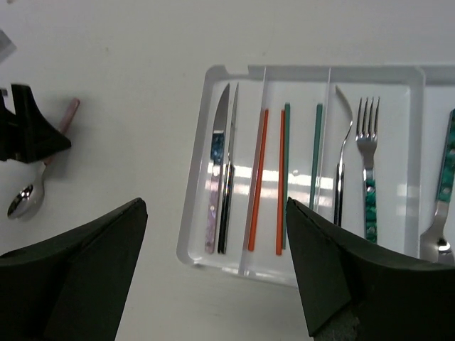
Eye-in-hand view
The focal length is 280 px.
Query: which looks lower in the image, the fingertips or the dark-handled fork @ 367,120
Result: the fingertips
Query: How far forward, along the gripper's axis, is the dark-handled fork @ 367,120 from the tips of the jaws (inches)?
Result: 7.6
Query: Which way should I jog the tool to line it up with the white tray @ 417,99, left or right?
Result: right
